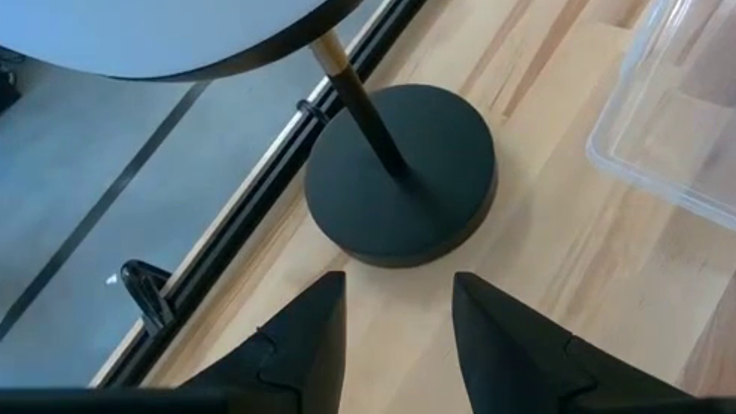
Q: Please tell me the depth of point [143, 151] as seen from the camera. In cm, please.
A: 195.1 centimetres.
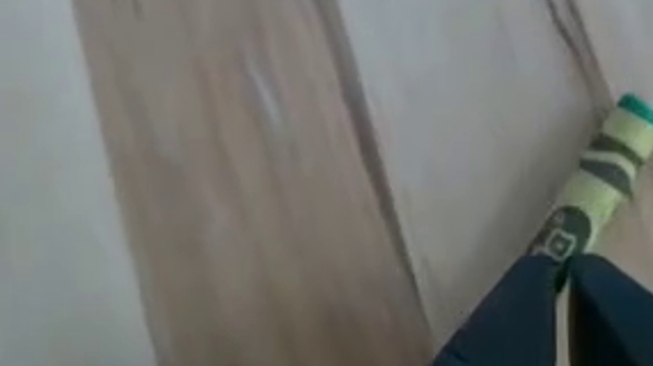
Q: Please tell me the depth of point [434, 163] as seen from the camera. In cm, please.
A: 12.1 centimetres.
